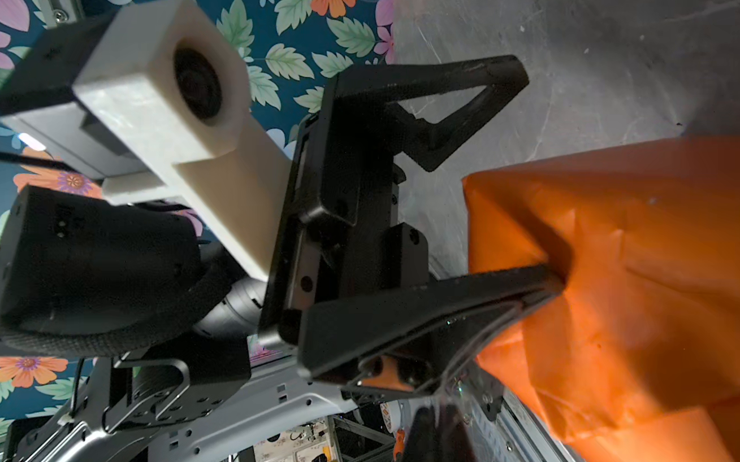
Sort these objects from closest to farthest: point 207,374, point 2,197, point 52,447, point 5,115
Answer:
point 5,115, point 207,374, point 52,447, point 2,197

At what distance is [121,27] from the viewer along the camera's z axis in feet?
0.346

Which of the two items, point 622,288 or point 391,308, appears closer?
point 622,288

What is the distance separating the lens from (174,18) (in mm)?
107

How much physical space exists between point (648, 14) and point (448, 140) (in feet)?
0.425

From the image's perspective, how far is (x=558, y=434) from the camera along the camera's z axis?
0.108 meters

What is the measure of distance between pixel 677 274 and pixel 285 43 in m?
0.623

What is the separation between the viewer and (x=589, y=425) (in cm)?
9.5

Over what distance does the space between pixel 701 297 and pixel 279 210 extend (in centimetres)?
14.4

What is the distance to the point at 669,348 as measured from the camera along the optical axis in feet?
0.236

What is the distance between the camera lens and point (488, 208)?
13.1cm

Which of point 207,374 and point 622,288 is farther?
point 207,374

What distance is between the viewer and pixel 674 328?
7.0 centimetres

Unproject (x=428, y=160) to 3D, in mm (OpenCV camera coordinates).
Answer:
(33, -36, 197)

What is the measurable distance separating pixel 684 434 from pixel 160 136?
13.8cm

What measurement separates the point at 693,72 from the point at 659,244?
0.510ft

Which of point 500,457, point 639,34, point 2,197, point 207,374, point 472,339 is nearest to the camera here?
point 472,339

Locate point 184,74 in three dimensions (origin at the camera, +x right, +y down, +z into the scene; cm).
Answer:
(-4.8, -3.9, 10.9)

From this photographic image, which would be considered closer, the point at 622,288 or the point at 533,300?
the point at 622,288

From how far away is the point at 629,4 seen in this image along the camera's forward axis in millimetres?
186

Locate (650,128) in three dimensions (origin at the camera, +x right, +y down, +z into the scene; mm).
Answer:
(159, -54, 188)

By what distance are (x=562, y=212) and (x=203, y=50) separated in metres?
0.111

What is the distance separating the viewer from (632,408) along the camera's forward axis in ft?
0.264
